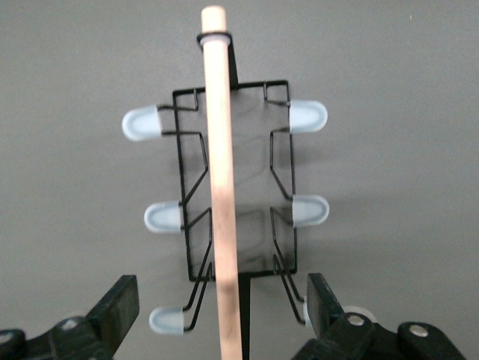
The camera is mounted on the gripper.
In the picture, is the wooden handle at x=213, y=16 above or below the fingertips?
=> Above
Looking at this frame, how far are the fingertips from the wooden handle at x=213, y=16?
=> Approx. 15.1cm
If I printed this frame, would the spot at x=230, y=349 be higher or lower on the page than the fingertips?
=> Lower
